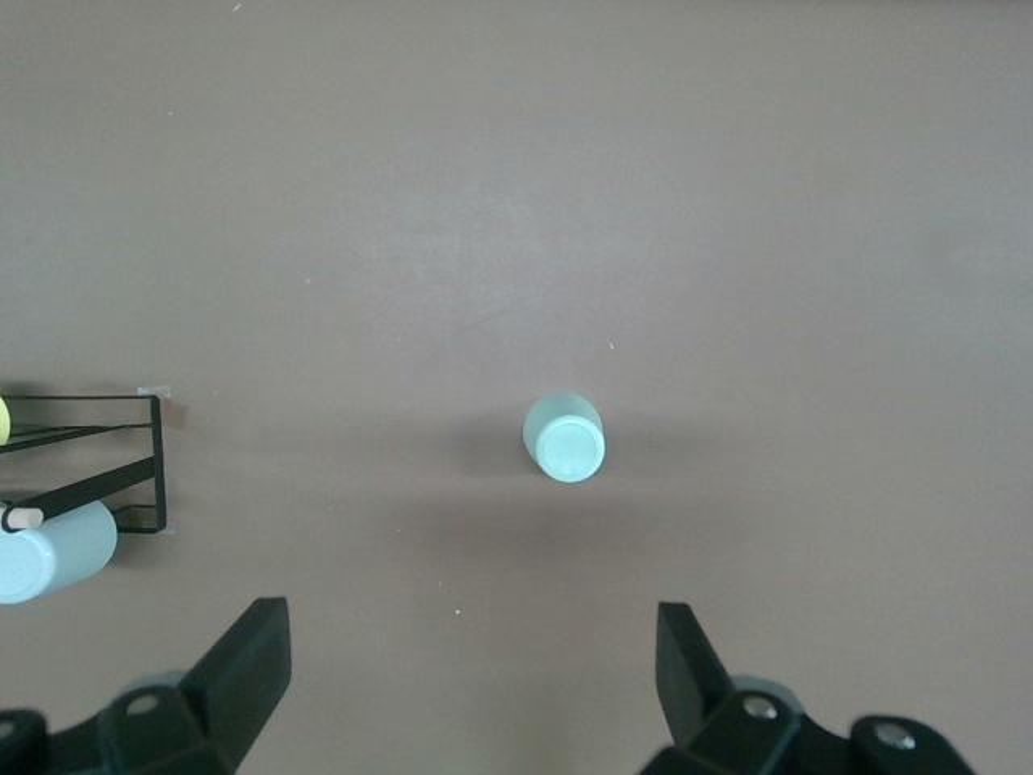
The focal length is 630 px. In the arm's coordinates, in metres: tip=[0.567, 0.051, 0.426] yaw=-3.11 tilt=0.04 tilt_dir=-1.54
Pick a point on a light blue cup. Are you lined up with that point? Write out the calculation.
Light blue cup: at (565, 439)
Where the gripper would land: (505, 419)
Error right in the image ≈ 0.050 m
Error up in the image ≈ -0.008 m
Image right, in the arm's axes = (cos(yaw), sin(yaw)) = (cos(-3.11), sin(-3.11)) = (-1.000, -0.032)
Image up, in the arm's axes = (-sin(yaw), cos(yaw)) = (0.032, -1.000)
Move = error right × image right + error up × image up = 0.050 × (-1.000, -0.032) + (-0.008) × (0.032, -1.000) = (-0.050, 0.006) m
New position = tip + move = (0.567, 0.051) + (-0.050, 0.006) = (0.517, 0.057) m
Distance to move = √((-0.050)² + 0.006²) = 0.050 m
Lined up (within 0.02 m)? 0.050 ≥ 0.02, so no
